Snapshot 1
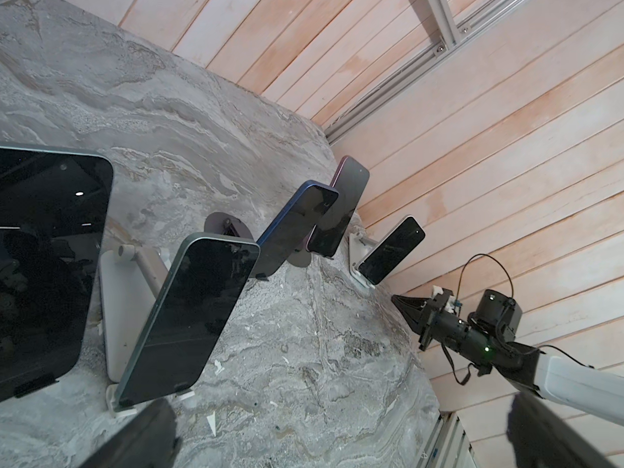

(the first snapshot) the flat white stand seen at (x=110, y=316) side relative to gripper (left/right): Left
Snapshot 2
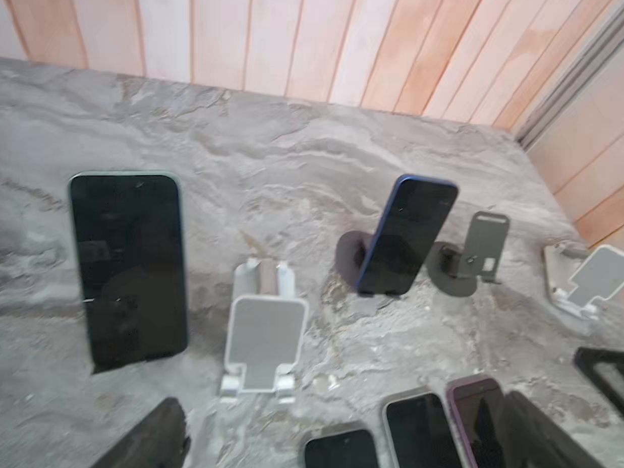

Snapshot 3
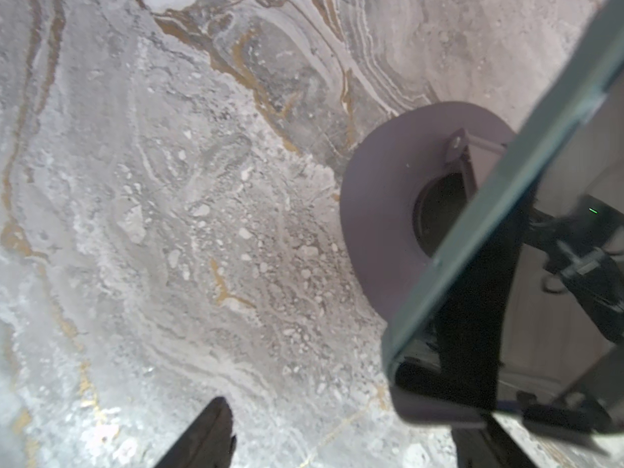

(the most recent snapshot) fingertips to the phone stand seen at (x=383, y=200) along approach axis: 0.055 meters
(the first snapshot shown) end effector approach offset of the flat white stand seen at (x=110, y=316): 0.165 meters
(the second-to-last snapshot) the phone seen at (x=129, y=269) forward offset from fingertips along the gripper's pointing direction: 0.156 meters
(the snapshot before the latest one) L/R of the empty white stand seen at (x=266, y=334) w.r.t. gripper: Left
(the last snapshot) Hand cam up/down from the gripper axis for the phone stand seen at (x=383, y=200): Up
